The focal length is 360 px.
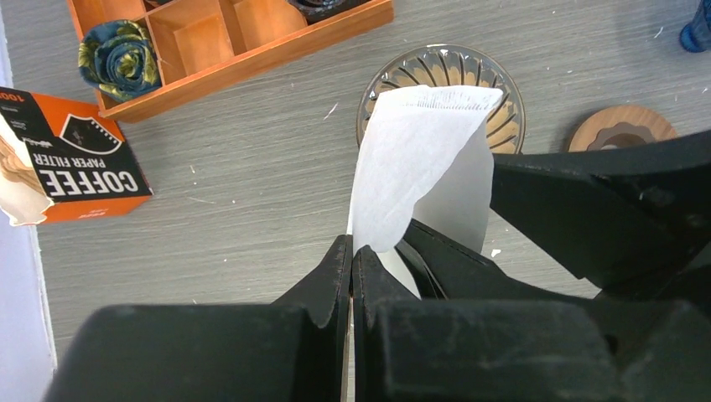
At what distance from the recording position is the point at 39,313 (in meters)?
0.508

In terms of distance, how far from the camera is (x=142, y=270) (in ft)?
1.523

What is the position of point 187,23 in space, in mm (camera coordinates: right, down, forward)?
(-200, -214, 427)

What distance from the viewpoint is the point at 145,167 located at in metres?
0.456

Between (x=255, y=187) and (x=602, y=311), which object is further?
(x=255, y=187)

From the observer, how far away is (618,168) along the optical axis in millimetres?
100

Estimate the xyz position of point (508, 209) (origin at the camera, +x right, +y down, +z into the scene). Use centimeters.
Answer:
(6.3, 0.3, 14.8)

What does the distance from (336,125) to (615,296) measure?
0.337m

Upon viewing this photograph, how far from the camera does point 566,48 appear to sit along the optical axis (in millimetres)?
374

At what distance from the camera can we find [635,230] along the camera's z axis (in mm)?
105

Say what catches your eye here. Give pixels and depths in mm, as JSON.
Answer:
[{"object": "dripper", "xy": [507, 118], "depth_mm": 240}, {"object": "tabletop", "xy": [251, 167], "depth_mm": 434}, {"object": "coffee filter", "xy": [411, 159], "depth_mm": 126}]

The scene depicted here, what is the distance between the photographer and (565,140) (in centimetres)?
37.8

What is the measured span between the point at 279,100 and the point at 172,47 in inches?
5.60

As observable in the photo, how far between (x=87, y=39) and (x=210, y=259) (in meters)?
0.280

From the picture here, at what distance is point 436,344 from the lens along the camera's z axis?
3.2 cm

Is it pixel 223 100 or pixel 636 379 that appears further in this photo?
pixel 223 100

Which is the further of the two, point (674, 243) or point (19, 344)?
point (19, 344)

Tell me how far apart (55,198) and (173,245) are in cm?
14.5
